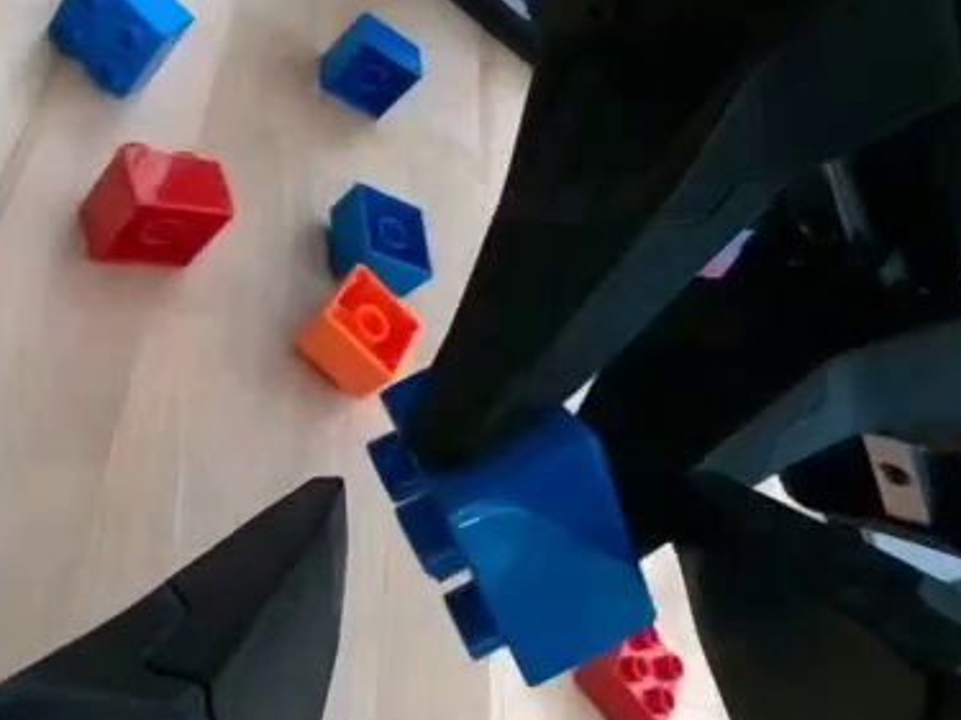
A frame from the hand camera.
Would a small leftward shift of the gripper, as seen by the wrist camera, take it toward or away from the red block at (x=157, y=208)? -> Toward.
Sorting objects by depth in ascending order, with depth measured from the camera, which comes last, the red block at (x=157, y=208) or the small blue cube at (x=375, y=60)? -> The small blue cube.
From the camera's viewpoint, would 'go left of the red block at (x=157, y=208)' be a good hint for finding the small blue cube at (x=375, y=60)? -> No.
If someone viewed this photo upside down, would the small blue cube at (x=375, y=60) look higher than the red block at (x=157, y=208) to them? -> No.
